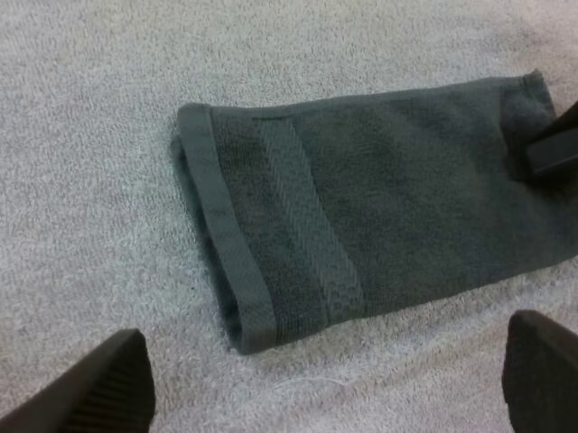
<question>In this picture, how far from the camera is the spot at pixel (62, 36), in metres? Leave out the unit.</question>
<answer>0.279</answer>
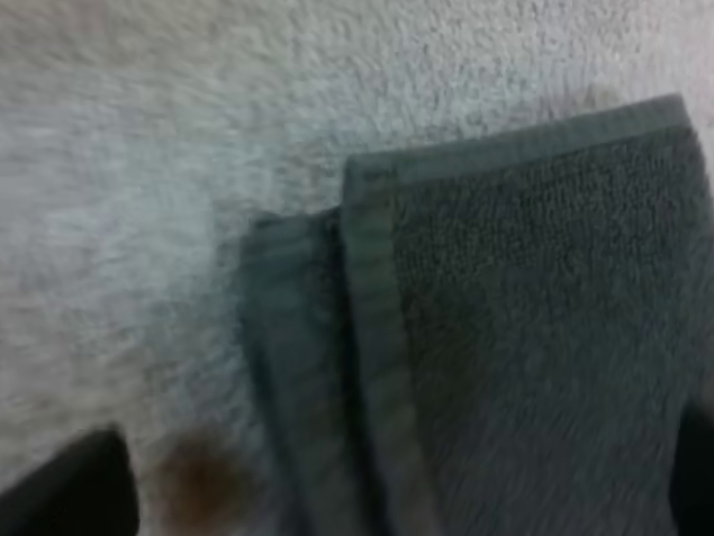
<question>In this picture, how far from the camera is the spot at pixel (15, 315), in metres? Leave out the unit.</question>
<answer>0.107</answer>
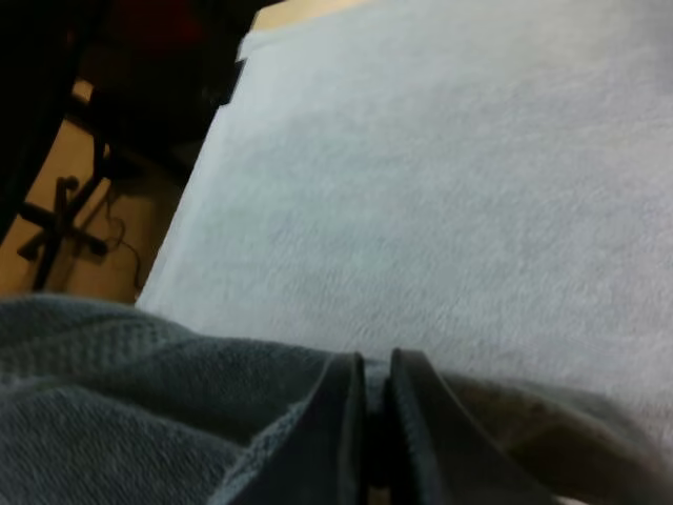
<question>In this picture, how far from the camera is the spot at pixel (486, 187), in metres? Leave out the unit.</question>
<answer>0.528</answer>
